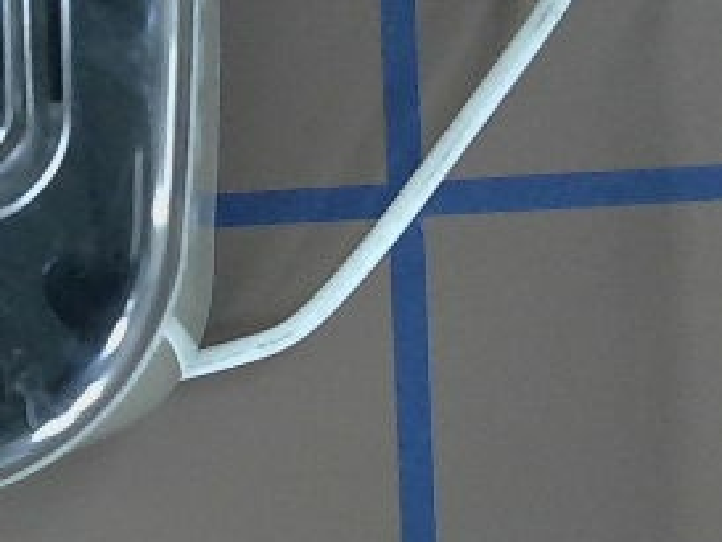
| camera range to the spot at pixel <376, 532> (inches) | 13.8 |
| camera range to the spot at pixel <535, 342> (inches) | 14.2 |
| camera range to the spot at pixel <712, 9> (inches) | 14.6 |
| camera range to the spot at pixel <482, 117> (inches) | 13.6 |
| camera range to the spot at pixel <265, 38> (inches) | 14.1 |
| camera range to the spot at pixel <210, 490> (inches) | 13.7 |
| the spot at pixel <1, 88> distance from viewpoint (inches) | 6.8 |
| true distance the spot at pixel <712, 9> to the spot at pixel <265, 38> (inches) | 4.9 |
